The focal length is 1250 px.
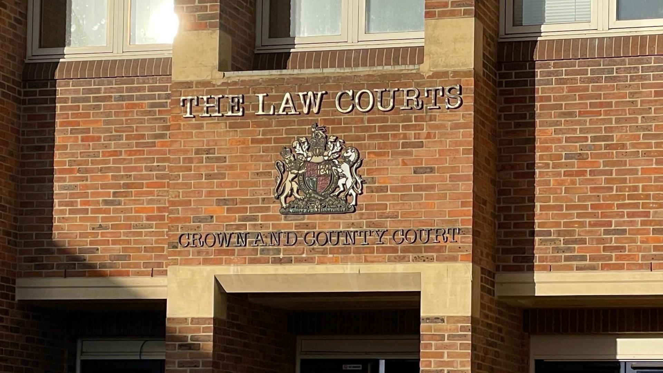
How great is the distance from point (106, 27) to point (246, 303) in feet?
10.5

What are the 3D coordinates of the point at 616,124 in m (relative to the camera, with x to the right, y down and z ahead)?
(2.54, -0.55, 11.15)

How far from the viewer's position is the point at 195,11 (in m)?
11.7

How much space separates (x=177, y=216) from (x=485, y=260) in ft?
9.24

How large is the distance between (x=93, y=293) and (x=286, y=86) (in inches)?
110

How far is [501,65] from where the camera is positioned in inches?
456

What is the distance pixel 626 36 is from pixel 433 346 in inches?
132

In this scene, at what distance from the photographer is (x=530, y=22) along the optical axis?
38.4 feet

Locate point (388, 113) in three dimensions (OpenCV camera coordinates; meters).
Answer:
(0.51, -0.64, 11.11)

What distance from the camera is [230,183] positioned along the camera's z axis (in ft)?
37.2

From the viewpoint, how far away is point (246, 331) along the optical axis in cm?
1198

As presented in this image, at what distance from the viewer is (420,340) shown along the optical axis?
11.4 meters

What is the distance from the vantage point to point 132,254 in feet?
39.4

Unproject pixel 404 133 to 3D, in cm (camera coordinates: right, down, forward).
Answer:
(64, -47, 1103)

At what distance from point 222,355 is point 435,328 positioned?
2037 mm

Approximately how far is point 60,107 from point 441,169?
404cm

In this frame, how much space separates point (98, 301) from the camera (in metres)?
12.2

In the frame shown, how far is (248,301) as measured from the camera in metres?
12.0
